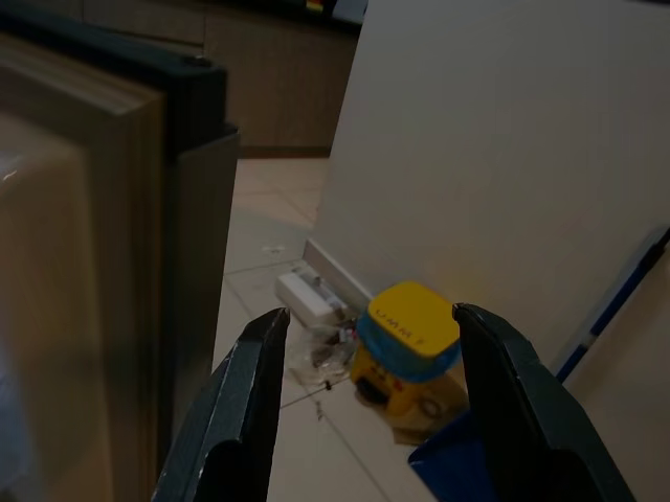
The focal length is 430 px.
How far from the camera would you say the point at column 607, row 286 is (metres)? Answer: 0.832 metres
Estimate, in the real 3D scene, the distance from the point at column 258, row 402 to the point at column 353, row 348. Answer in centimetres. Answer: 119.4 centimetres
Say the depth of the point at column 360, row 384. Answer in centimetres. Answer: 117.1 centimetres
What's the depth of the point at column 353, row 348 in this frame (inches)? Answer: 48.7 inches
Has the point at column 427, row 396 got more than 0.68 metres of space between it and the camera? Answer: yes
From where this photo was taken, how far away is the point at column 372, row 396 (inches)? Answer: 45.3 inches
